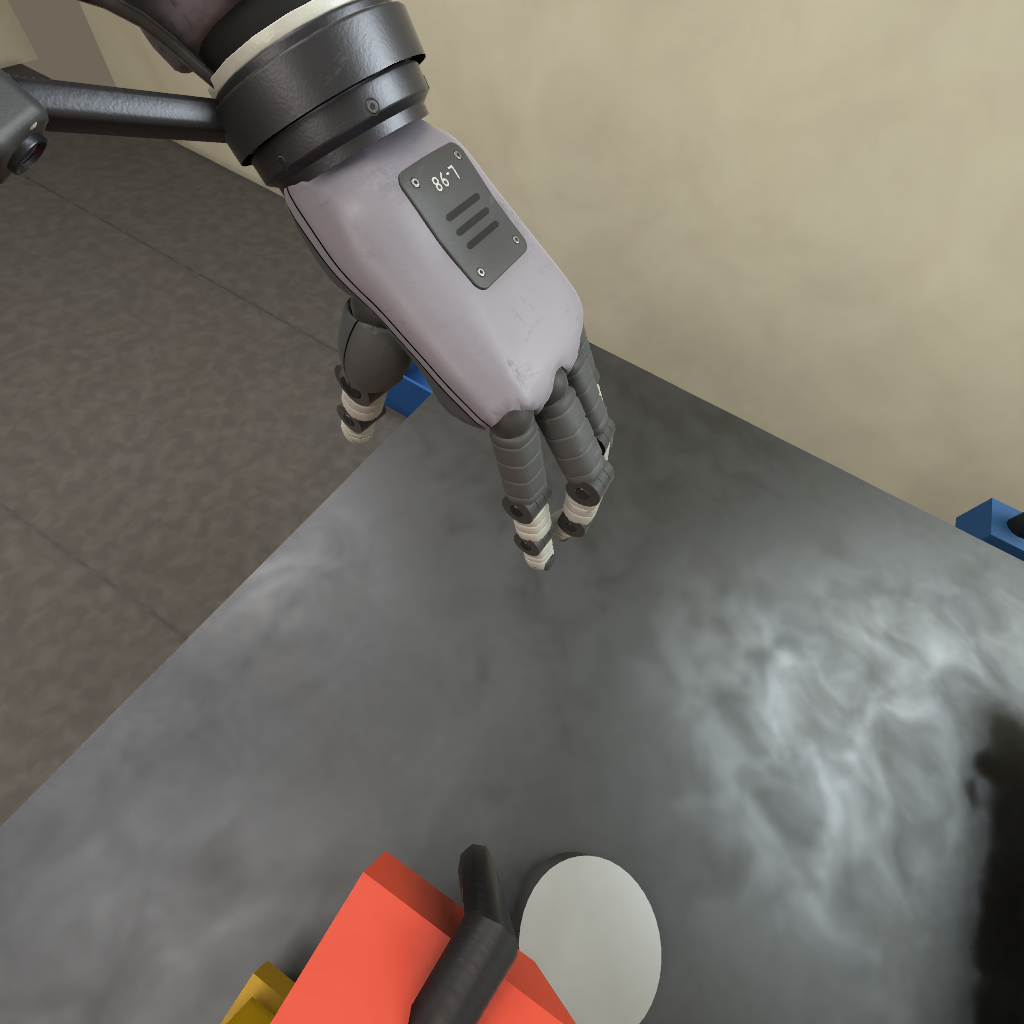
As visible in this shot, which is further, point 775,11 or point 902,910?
point 775,11

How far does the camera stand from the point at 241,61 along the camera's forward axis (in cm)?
12.7

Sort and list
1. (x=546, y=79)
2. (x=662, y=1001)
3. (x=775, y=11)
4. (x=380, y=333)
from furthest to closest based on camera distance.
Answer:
(x=546, y=79) → (x=775, y=11) → (x=662, y=1001) → (x=380, y=333)

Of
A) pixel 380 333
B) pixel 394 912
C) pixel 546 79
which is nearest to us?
pixel 380 333

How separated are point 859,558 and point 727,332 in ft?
4.148

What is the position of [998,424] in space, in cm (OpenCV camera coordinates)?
(139.2, -25.0, 142.4)

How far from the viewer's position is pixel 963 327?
1305 millimetres

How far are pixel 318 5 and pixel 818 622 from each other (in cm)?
61.3

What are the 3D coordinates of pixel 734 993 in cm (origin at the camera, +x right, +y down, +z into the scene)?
(16.5, 35.8, 37.0)

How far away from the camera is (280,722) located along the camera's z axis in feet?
1.375

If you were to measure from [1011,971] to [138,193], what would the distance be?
3118 mm

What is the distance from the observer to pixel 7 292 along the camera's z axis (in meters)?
1.724

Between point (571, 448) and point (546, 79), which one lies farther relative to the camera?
point (546, 79)

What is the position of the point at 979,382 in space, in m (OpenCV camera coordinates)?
(1.291, -0.358, 1.374)

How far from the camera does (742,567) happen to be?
1.838 feet

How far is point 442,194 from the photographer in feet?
0.510

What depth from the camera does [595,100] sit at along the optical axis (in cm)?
136.2

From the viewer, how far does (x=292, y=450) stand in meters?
1.557

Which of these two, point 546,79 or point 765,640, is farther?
point 546,79

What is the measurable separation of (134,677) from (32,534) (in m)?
0.519

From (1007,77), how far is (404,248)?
60.00 inches

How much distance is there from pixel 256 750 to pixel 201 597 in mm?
1069

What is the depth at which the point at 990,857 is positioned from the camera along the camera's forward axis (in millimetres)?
442
